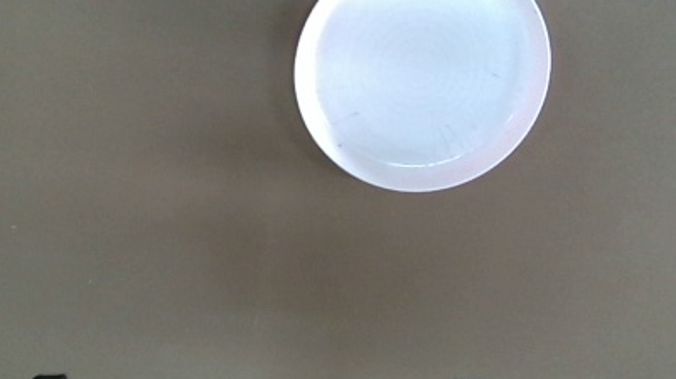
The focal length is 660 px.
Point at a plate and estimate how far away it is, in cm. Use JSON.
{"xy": [423, 63], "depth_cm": 47.7}
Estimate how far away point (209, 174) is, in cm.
51.9
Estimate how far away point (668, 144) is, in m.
0.50
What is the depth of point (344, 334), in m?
0.57
